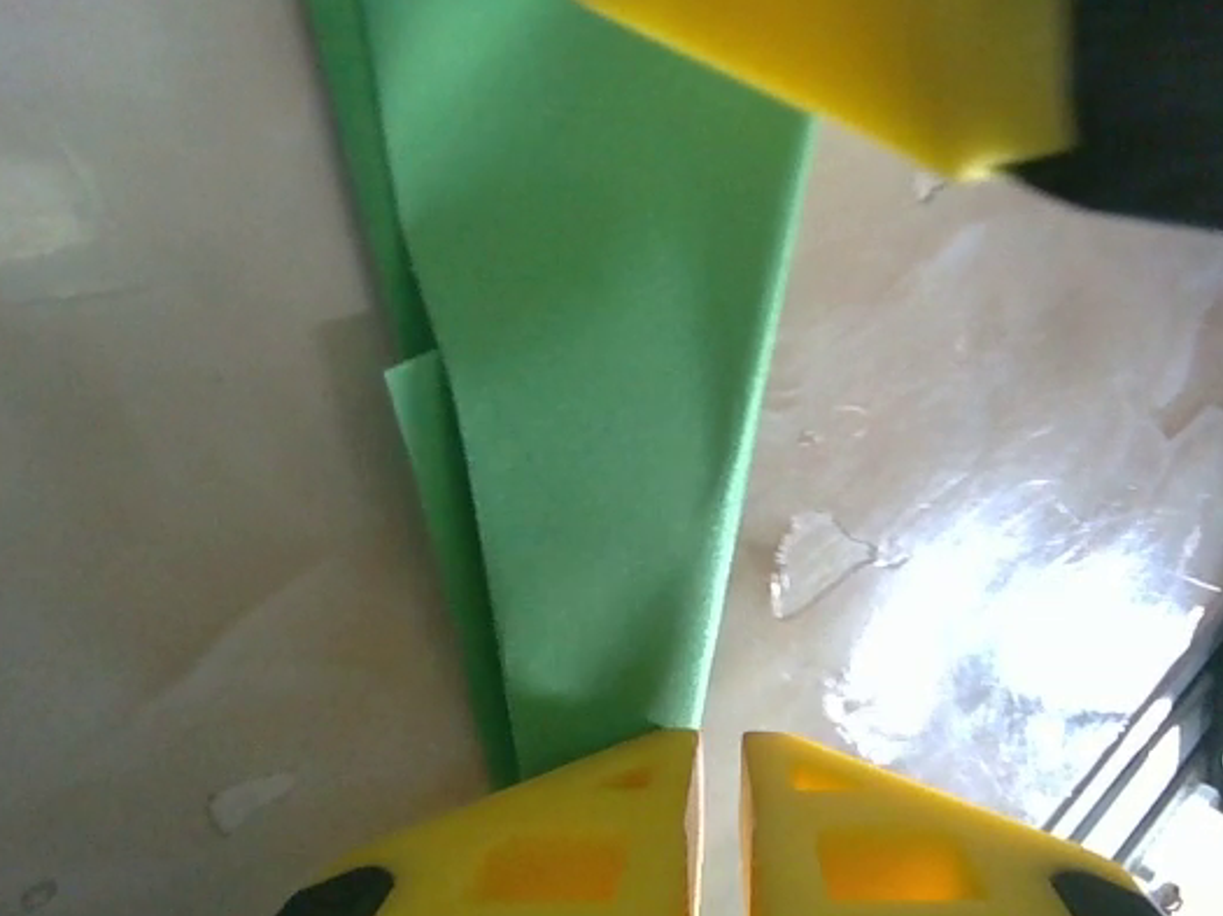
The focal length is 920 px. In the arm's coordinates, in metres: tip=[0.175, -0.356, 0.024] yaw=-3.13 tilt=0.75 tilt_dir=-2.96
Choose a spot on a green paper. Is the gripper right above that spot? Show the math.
Green paper: pixel (415, 385)
Where the gripper would land: (658, 728)
Gap right in the picture ≈ -0.023 m
Gap up in the picture ≈ 0.044 m
Picture right, in the arm's axes = (cos(yaw), sin(yaw)) = (cos(-3.13), sin(-3.13)) = (-1.000, -0.012)
Picture up, in the arm's axes = (-sin(yaw), cos(yaw)) = (0.012, -1.000)
Move = gap right * picture right + gap up * picture up = -0.023 * (-1.000, -0.012) + 0.044 * (0.012, -1.000) = (0.024, -0.044) m
New position = tip + move = (0.175, -0.356) + (0.024, -0.044) = (0.199, -0.400) m
Length of the move = sqrt(0.024^2 + (-0.044)^2) = 0.050 m
Lined up (within 0.02 m)? 0.050 >= 0.02, so no
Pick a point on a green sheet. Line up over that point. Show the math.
Green sheet: pixel (592, 194)
Where the gripper would land: (658, 728)
Gap right in the picture ≈ -0.008 m
Gap up in the picture ≈ 0.058 m
Picture right, in the arm's axes = (cos(yaw), sin(yaw)) = (cos(-3.13), sin(-3.13)) = (-1.000, -0.012)
Picture up, in the arm's axes = (-sin(yaw), cos(yaw)) = (0.012, -1.000)
Move = gap right * picture right + gap up * picture up = -0.008 * (-1.000, -0.012) + 0.058 * (0.012, -1.000) = (0.009, -0.058) m
New position = tip + move = (0.175, -0.356) + (0.009, -0.058) = (0.184, -0.414) m
Length of the move = sqrt(0.009^2 + (-0.058)^2) = 0.059 m
Already lined up (within 0.02 m)? 0.059 >= 0.02, so no
